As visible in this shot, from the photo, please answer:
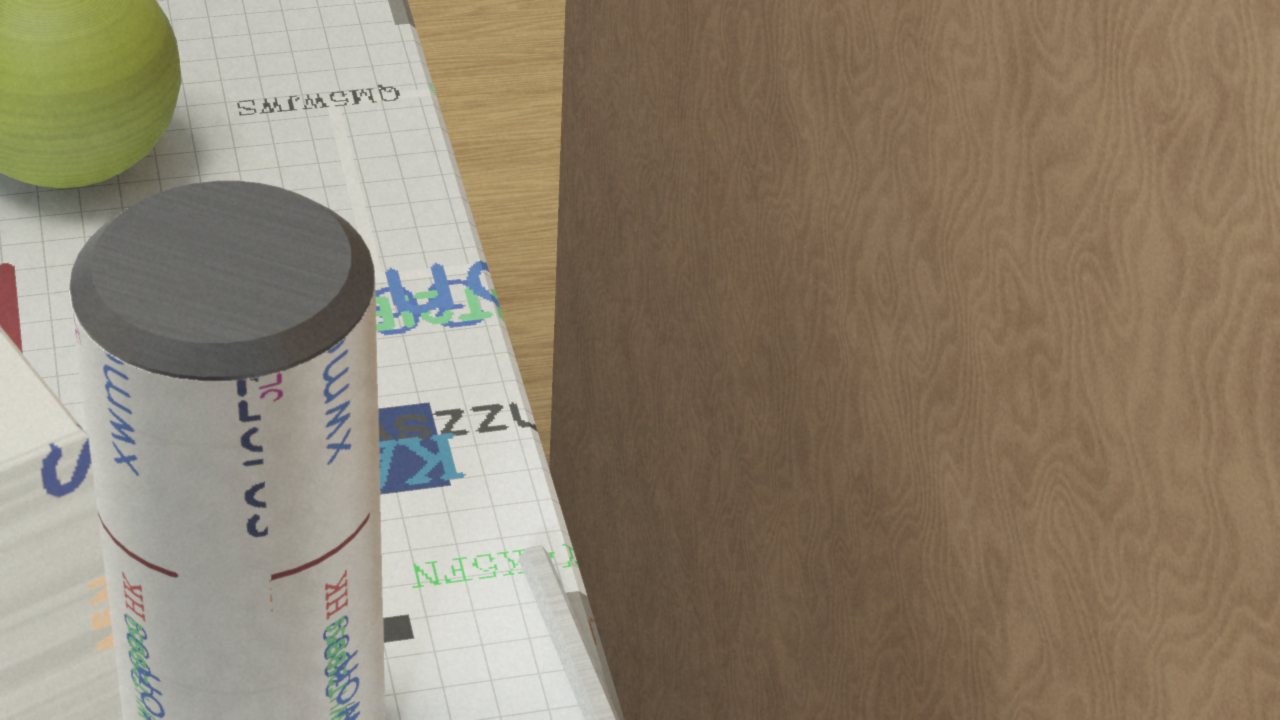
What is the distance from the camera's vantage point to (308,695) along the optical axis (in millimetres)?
504

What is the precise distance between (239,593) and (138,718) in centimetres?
5.1

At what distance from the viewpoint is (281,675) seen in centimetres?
49.7

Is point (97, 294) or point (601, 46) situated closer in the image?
point (97, 294)

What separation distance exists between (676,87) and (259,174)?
427 mm

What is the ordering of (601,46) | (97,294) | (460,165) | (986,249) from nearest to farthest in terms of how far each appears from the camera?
(97,294) → (986,249) → (601,46) → (460,165)

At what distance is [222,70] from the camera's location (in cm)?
73.5

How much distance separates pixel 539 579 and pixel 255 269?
147 mm

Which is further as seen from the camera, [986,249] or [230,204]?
[986,249]

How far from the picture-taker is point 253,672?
1.622 feet

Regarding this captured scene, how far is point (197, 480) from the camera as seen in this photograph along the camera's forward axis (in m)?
0.461

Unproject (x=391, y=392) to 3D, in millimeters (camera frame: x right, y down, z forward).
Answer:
(-60, 8, 638)

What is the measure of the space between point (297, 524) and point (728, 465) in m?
0.628

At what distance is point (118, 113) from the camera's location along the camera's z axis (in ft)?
2.174

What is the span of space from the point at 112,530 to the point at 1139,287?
0.914 ft

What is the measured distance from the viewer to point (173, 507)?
46.7 centimetres

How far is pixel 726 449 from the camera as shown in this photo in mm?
1094

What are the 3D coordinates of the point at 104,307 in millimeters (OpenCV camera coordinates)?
(-91, -9, 452)

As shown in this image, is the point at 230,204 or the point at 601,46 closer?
the point at 230,204

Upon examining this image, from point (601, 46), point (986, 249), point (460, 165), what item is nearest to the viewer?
point (986, 249)

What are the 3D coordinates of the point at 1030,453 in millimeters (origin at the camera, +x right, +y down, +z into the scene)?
(109, 26, 739)

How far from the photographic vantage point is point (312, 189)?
2.285 ft

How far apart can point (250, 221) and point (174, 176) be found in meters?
0.234
